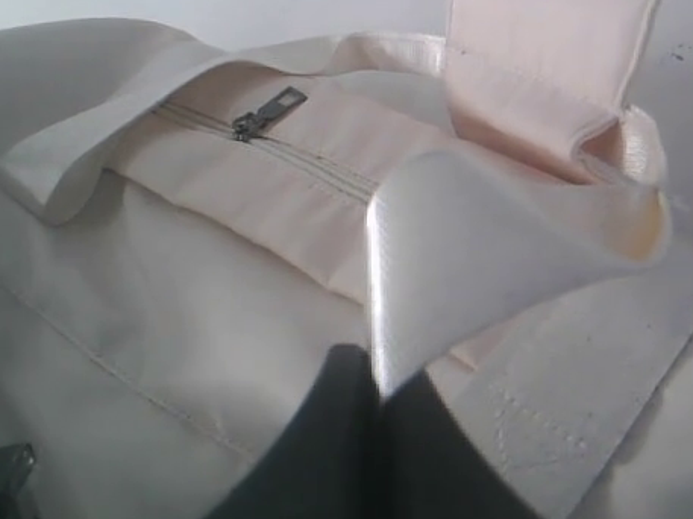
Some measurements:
Does pixel (125, 381) appear closer to the camera than pixel (602, 302) in this picture? True or false? False
Find the distance between pixel (666, 339) and the camera. 206mm
What distance is pixel (34, 119) from the camera at? 335mm
What's the camera depth reading for pixel (681, 79)? 273mm
Find the depth of pixel (349, 119). 294mm
